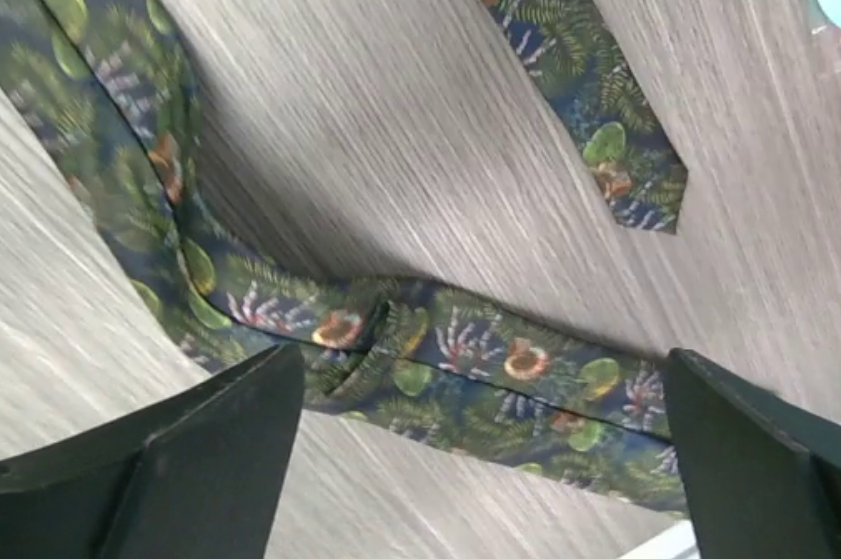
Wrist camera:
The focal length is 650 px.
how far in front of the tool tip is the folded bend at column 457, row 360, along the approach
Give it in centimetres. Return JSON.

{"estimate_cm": 6.8}

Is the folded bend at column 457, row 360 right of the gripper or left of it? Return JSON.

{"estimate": "left"}

